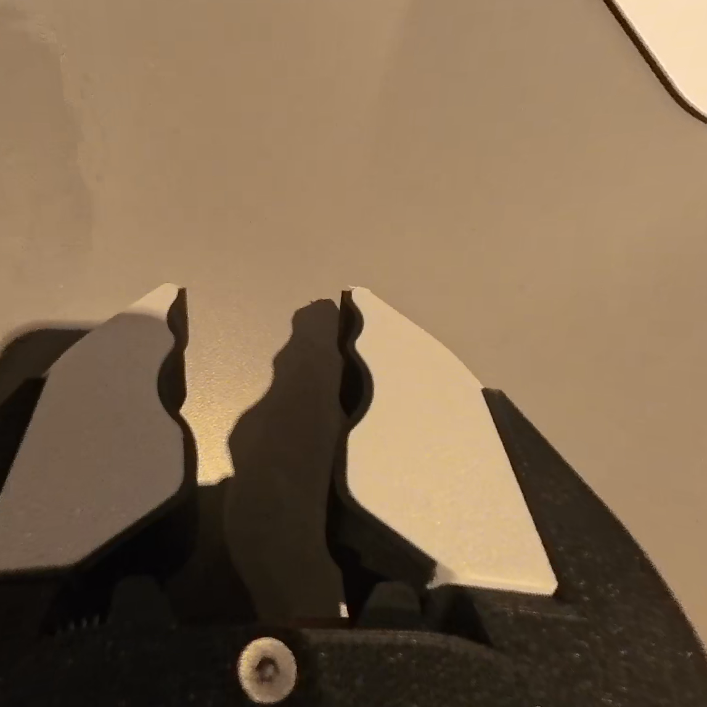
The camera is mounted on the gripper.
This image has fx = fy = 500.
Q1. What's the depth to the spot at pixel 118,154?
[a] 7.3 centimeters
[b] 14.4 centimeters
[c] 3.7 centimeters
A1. [b]

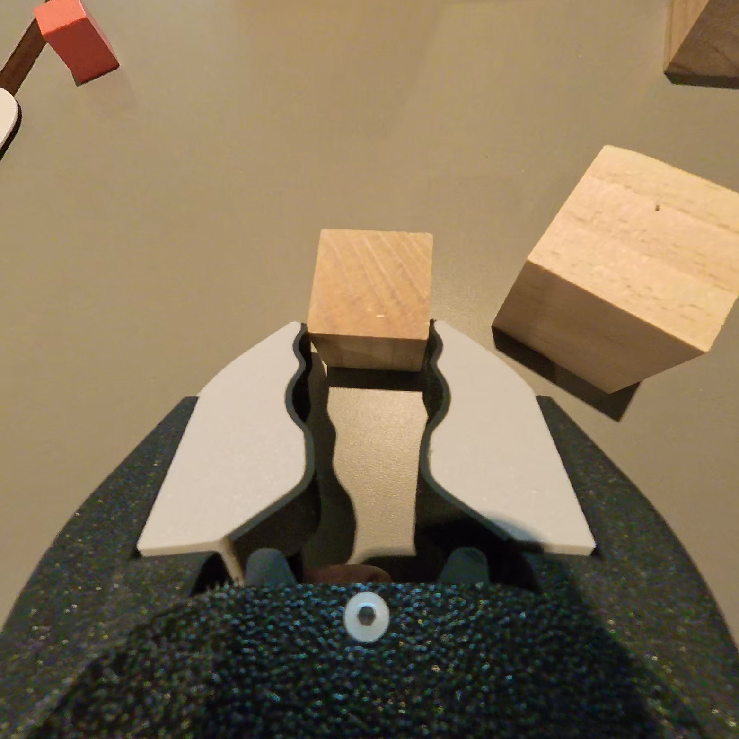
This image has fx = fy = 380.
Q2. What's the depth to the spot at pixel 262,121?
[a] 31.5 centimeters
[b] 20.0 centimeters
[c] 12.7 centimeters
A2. [b]

